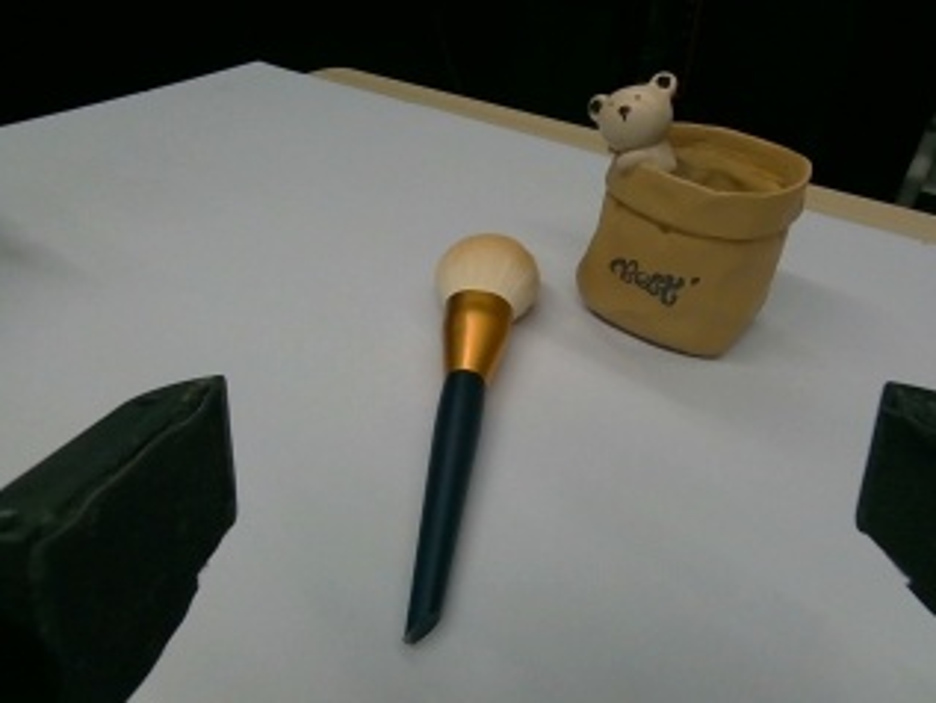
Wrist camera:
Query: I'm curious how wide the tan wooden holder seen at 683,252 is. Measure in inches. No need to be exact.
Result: 3 in
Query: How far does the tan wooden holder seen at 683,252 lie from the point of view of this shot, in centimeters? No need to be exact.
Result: 25 cm
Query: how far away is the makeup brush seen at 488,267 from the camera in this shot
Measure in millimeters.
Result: 278 mm
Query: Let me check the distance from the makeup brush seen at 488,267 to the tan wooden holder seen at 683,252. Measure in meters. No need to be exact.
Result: 0.08 m
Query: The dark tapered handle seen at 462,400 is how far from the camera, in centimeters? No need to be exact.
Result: 23 cm
